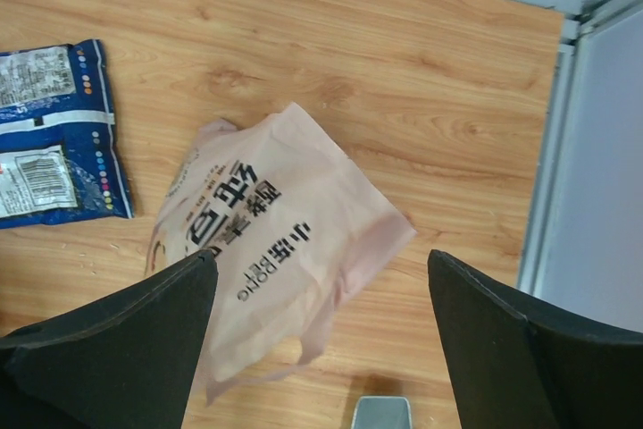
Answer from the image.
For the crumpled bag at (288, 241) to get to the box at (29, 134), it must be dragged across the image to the left.
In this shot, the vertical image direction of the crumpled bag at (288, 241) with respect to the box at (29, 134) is down.
